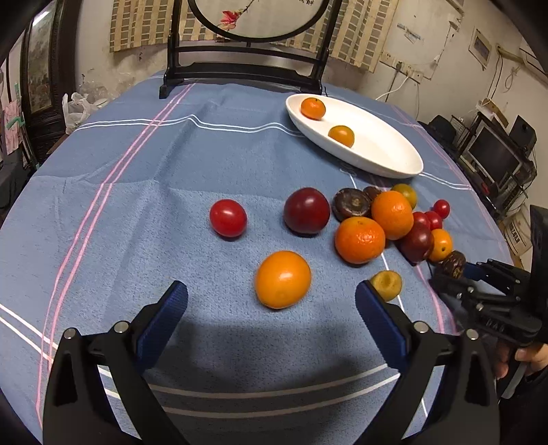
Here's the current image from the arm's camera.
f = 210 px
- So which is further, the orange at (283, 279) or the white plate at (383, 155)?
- The white plate
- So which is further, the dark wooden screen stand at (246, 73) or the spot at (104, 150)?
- The dark wooden screen stand at (246, 73)
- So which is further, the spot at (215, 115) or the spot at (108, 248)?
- The spot at (215, 115)
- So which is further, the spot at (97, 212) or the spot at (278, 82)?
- The spot at (278, 82)
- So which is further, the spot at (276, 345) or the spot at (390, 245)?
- The spot at (390, 245)
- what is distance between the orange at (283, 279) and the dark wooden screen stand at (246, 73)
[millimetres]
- 469 millimeters
